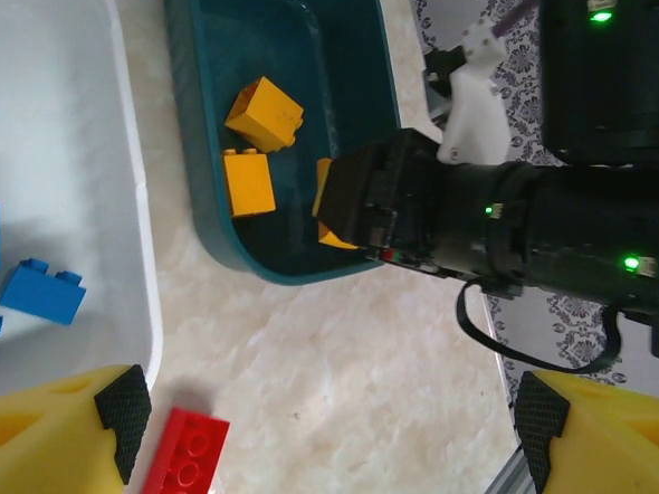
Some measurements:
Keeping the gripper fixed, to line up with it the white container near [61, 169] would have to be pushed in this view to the right.
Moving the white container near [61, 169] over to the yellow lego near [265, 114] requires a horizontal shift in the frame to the right.
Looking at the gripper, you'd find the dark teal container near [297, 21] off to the left in this shot.
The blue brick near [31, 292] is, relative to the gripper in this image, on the left.
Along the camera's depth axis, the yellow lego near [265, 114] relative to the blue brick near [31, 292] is farther.
